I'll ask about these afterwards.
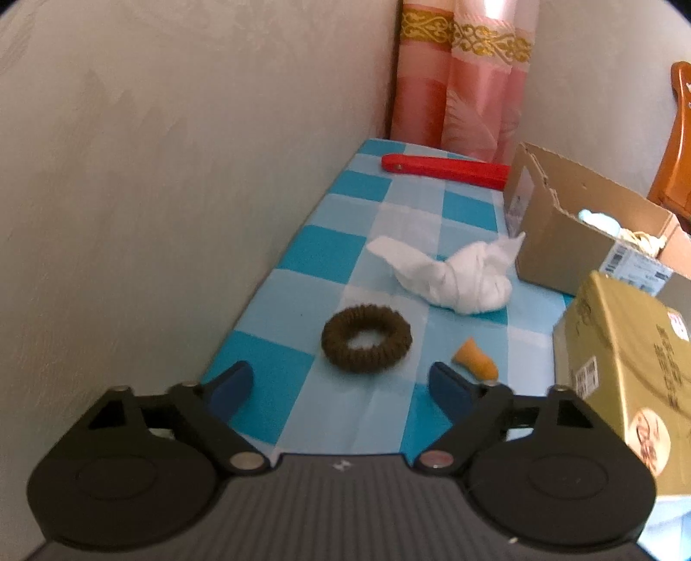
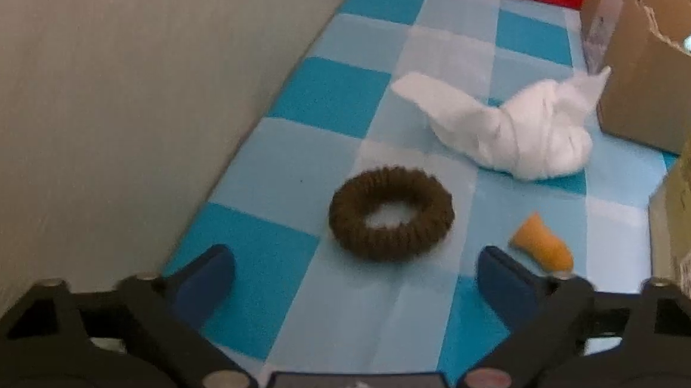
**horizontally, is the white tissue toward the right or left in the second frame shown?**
Right

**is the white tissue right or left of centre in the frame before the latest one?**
Right

